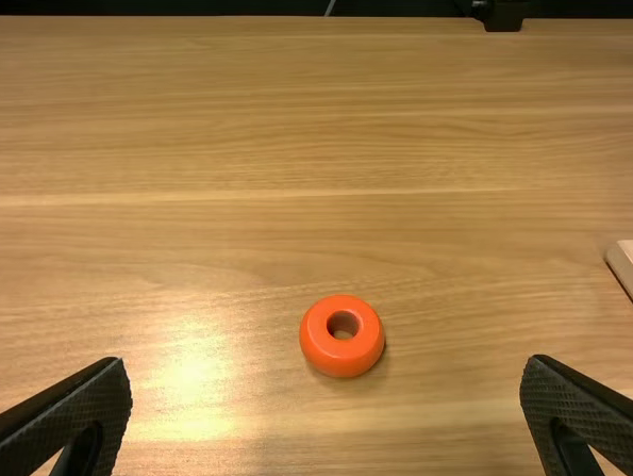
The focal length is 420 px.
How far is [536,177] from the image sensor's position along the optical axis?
32.4 cm

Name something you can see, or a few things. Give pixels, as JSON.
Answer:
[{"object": "orange ring", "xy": [343, 337]}]

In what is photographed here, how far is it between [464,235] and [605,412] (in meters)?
0.225

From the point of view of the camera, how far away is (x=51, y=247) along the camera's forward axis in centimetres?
26.5

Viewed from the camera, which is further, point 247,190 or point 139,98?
point 139,98

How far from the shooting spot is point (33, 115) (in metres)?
0.370

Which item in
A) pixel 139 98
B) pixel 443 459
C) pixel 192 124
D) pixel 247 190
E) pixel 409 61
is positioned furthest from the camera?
pixel 409 61

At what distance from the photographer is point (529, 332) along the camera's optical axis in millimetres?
229

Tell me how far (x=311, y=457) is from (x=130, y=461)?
7.9 cm

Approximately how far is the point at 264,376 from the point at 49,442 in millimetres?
154

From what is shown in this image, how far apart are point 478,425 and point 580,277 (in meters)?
0.126

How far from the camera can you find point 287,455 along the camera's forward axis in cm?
18.4

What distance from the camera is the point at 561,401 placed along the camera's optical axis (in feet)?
0.226

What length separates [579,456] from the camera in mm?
65

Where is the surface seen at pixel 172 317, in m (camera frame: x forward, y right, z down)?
(0.231, -0.080, 0.044)

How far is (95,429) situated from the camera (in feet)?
0.228

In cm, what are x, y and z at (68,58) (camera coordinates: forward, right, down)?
(44.8, -26.8, -19.4)

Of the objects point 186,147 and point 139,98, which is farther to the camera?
point 139,98
